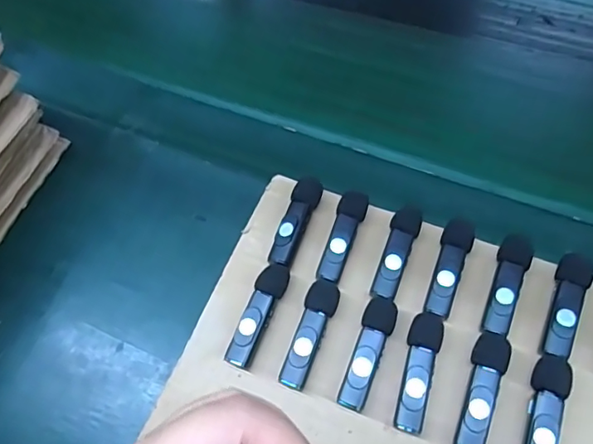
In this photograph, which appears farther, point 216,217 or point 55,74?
point 55,74

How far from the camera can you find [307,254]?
337mm

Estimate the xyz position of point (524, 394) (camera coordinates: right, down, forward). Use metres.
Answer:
(0.124, 0.094, 0.285)

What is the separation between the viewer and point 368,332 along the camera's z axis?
30.3 cm

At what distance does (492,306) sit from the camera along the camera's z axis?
0.304m

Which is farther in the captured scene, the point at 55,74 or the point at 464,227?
the point at 55,74

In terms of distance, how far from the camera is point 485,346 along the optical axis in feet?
0.970

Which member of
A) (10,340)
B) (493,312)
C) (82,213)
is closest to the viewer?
(493,312)

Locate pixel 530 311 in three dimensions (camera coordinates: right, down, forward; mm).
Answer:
(136, 52, 304)

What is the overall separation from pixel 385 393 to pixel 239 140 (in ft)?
0.761

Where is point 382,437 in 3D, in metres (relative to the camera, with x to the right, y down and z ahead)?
(0.048, 0.119, 0.288)

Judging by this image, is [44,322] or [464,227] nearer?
[464,227]

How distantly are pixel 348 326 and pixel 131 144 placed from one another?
0.237 metres

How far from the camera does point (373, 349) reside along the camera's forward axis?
0.296 m

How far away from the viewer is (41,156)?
0.409m

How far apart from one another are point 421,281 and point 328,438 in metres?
0.107

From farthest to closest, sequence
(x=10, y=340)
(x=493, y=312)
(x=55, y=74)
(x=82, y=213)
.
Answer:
(x=55, y=74), (x=82, y=213), (x=10, y=340), (x=493, y=312)

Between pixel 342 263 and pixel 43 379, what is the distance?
214 millimetres

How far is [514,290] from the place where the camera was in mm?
304

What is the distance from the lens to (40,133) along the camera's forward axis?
0.408 m

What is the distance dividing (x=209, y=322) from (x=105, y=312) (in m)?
0.087

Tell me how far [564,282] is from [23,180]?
1.259 feet

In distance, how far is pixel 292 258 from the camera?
333mm
